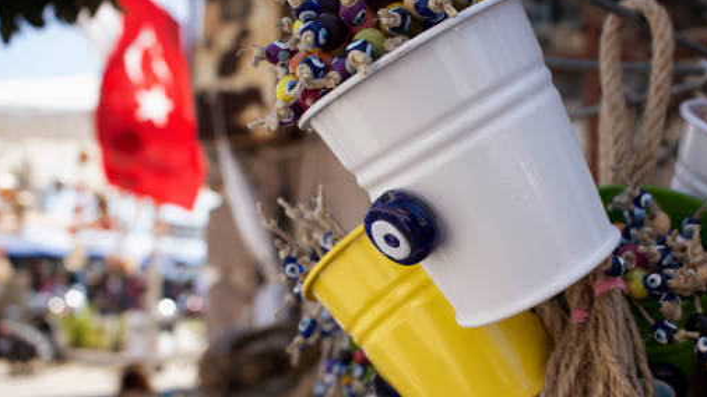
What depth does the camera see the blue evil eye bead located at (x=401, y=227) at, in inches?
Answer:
Approximately 13.6 in.
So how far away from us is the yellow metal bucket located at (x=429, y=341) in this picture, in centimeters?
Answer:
Approximately 40.1 cm.
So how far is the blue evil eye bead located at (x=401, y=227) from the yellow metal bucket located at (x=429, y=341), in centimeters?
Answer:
Approximately 7.2 cm.
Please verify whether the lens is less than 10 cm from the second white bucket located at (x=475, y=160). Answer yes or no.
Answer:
No.
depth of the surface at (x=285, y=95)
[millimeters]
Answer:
Approximately 361 mm.
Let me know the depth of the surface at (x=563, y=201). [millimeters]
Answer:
Approximately 363 mm.
